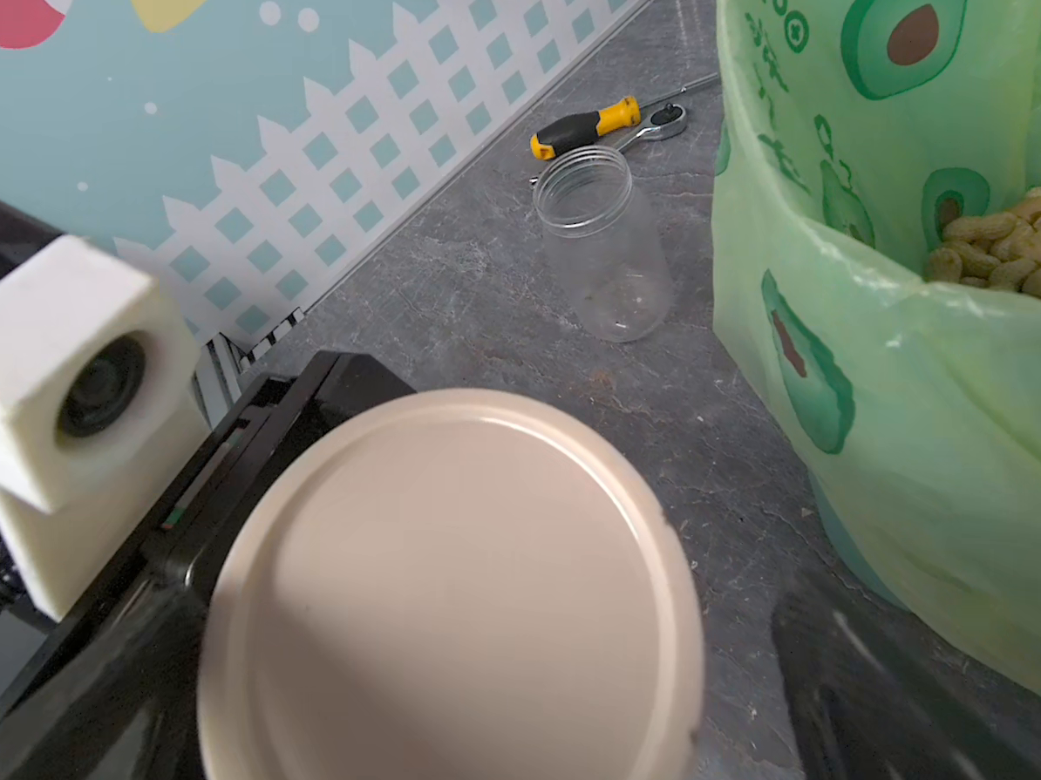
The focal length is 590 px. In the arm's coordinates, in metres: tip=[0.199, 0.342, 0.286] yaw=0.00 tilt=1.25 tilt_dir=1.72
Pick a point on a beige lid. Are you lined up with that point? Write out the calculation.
Beige lid: pixel (449, 683)
Where the gripper would land if it went straight down: (480, 638)
Error right in the image ~ -0.005 m
Error up in the image ~ -0.006 m
Image right, in the arm's axes = (cos(yaw), sin(yaw)) = (cos(0.00), sin(0.00)) = (1.000, 0.000)
Image up, in the arm's axes = (-sin(yaw), cos(yaw)) = (0.000, 1.000)
Move = error right * image right + error up * image up = -0.005 * (1.000, 0.000) + (-0.006) * (0.000, 1.000) = (-0.005, -0.006) m
Target = tip + move = (0.199, 0.342) + (-0.005, -0.006) = (0.194, 0.336) m
Distance to move = sqrt((-0.005)**2 + (-0.006)**2) = 0.008 m
Lined up (within 0.02 m)? 0.008 < 0.02, so yes
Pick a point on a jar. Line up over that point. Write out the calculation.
Jar: pixel (606, 259)
Where the gripper would land if it went straight down: (480, 638)
Error right in the image ~ 0.013 m
Error up in the image ~ 0.247 m
Image right, in the arm's axes = (cos(yaw), sin(yaw)) = (cos(0.00), sin(0.00)) = (1.000, 0.000)
Image up, in the arm's axes = (-sin(yaw), cos(yaw)) = (0.000, 1.000)
Move = error right * image right + error up * image up = 0.013 * (1.000, 0.000) + 0.247 * (0.000, 1.000) = (0.013, 0.247) m
Target = tip + move = (0.199, 0.342) + (0.013, 0.247) = (0.212, 0.589) m
Distance to move = sqrt(0.013**2 + 0.247**2) = 0.247 m
Lined up before moving (within 0.02 m)? 0.247 >= 0.02, so no
